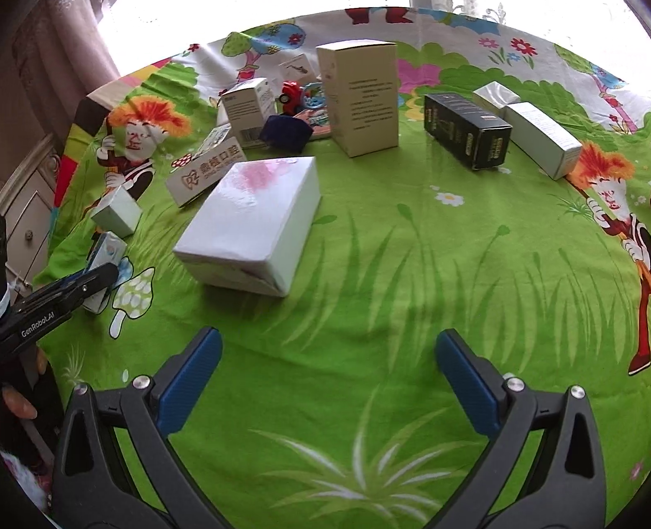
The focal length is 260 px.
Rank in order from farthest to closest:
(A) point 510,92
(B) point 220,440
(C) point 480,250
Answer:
(A) point 510,92
(C) point 480,250
(B) point 220,440

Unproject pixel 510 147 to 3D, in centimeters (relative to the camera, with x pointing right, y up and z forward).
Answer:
(18.7, 11.6, 18.9)

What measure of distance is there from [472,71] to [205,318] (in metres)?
0.40

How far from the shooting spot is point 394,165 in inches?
7.60

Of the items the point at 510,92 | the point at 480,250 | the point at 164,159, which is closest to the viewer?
the point at 480,250

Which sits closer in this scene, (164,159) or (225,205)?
(225,205)

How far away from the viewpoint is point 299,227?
14.9 cm

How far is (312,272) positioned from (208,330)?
0.07 metres

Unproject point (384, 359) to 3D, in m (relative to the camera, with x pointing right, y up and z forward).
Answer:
(0.028, -0.045, 0.114)

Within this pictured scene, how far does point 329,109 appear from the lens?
0.669 ft

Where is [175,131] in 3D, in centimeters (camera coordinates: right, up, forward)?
(-21.4, 18.6, 28.4)

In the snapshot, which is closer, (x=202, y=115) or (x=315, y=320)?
(x=315, y=320)

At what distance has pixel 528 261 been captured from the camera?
4.88 inches

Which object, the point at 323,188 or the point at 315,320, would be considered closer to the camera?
the point at 315,320

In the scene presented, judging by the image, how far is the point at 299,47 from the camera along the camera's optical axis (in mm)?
301

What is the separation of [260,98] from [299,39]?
218mm

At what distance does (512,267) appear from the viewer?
12.5cm

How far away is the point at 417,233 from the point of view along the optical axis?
0.15 metres

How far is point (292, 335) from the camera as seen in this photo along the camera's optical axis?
5.12 inches

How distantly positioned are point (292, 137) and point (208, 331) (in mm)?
183

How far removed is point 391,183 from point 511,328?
0.428ft

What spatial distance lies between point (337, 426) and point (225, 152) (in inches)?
9.10

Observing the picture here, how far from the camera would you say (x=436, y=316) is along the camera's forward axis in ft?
0.39
